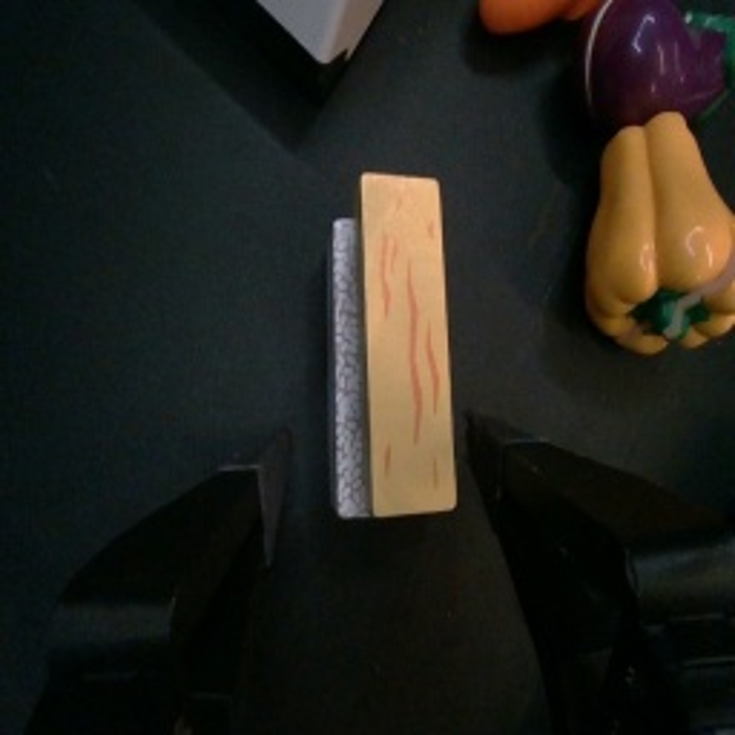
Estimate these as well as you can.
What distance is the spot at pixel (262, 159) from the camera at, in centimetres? Roughly 14 centimetres.
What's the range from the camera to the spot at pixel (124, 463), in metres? Roughly 0.13 metres.
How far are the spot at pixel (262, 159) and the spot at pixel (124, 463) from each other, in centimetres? Roughly 8 centimetres.
